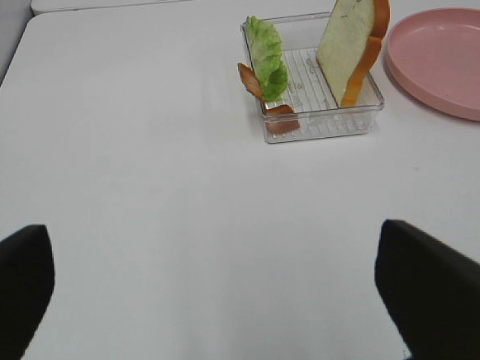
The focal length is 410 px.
the green lettuce leaf L-R distance from jaws: right 7 centimetres
Image up/down needed from the gripper axis for the green lettuce leaf: up
forward distance from fingertips along the approach axis to the green lettuce leaf: 41 centimetres
